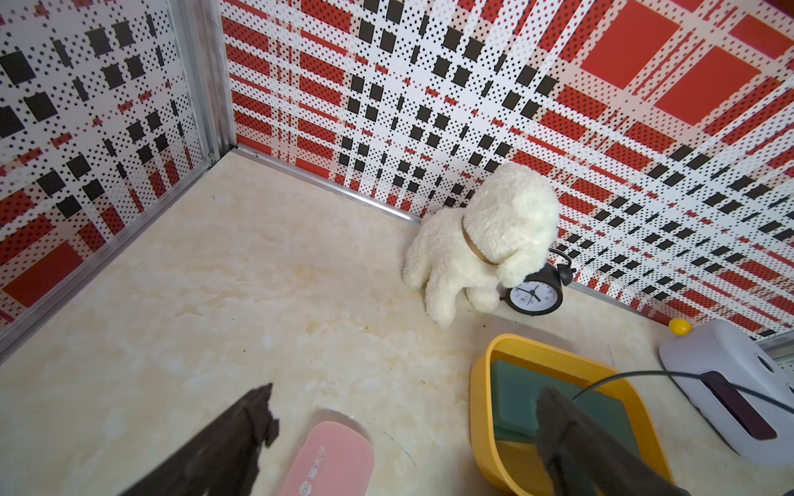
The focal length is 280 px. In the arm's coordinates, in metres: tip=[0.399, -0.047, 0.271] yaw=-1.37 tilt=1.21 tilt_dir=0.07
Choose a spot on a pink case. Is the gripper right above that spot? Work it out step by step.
Pink case: at (332, 467)
Going straight down, the gripper lands at: (318, 469)
Gap right in the image ≈ 0.013 m
Gap up in the image ≈ 0.002 m
Image right, in the arm's axes = (cos(yaw), sin(yaw)) = (cos(-1.37), sin(-1.37)) = (0.199, -0.980)
Image up, in the arm's axes = (-sin(yaw), cos(yaw)) = (0.980, 0.199)
Move = gap right * image right + gap up * image up = 0.013 * (0.199, -0.980) + 0.002 * (0.980, 0.199) = (0.005, -0.012) m
Target = tip + move = (0.399, -0.047) + (0.005, -0.012) = (0.404, -0.059) m
Length of the move = sqrt(0.005^2 + (-0.012)^2) = 0.013 m
Lined up (within 0.02 m)? 0.013 < 0.02, so yes
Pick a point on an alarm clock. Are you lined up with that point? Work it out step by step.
Alarm clock: at (536, 296)
Going straight down, the gripper lands at: (318, 469)
Gap right in the image ≈ 0.311 m
Gap up in the image ≈ 0.220 m
Image right, in the arm's axes = (cos(yaw), sin(yaw)) = (cos(-1.37), sin(-1.37)) = (0.199, -0.980)
Image up, in the arm's axes = (-sin(yaw), cos(yaw)) = (0.980, 0.199)
Move = gap right * image right + gap up * image up = 0.311 * (0.199, -0.980) + 0.220 * (0.980, 0.199) = (0.277, -0.261) m
Target = tip + move = (0.399, -0.047) + (0.277, -0.261) = (0.676, -0.308) m
Length of the move = sqrt(0.277^2 + (-0.261)^2) = 0.381 m
Lined up (within 0.02 m)? 0.381 >= 0.02, so no
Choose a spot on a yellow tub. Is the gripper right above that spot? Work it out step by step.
Yellow tub: at (539, 355)
Going straight down, the gripper lands at: (318, 469)
Gap right in the image ≈ 0.273 m
Gap up in the image ≈ 0.121 m
Image right, in the arm's axes = (cos(yaw), sin(yaw)) = (cos(-1.37), sin(-1.37)) = (0.199, -0.980)
Image up, in the arm's axes = (-sin(yaw), cos(yaw)) = (0.980, 0.199)
Move = gap right * image right + gap up * image up = 0.273 * (0.199, -0.980) + 0.121 * (0.980, 0.199) = (0.173, -0.243) m
Target = tip + move = (0.399, -0.047) + (0.173, -0.243) = (0.572, -0.290) m
Length of the move = sqrt(0.173^2 + (-0.243)^2) = 0.298 m
Lined up (within 0.02 m)? 0.298 >= 0.02, so no
